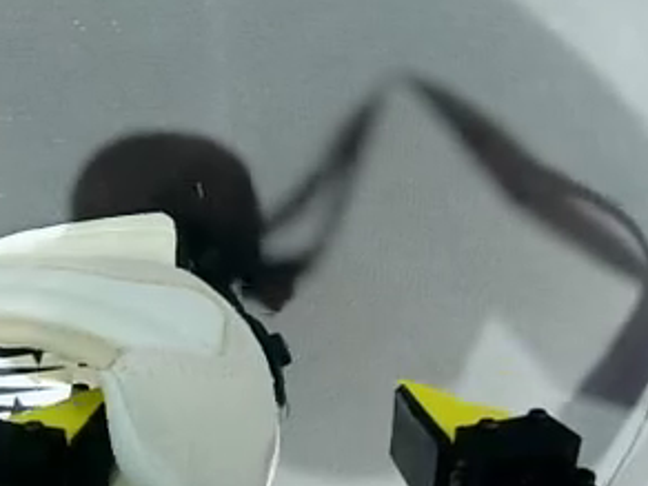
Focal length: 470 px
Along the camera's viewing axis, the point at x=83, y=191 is 16 cm out.
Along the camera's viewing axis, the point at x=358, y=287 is 20 cm out.
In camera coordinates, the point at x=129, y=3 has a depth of 15 cm.
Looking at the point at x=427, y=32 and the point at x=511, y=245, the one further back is the point at x=511, y=245.
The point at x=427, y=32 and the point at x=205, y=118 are 11 cm apart.
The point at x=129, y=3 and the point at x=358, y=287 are 15 cm apart.
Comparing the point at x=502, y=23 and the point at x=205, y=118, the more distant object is the point at x=502, y=23.
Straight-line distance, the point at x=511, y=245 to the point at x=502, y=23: 11 cm.
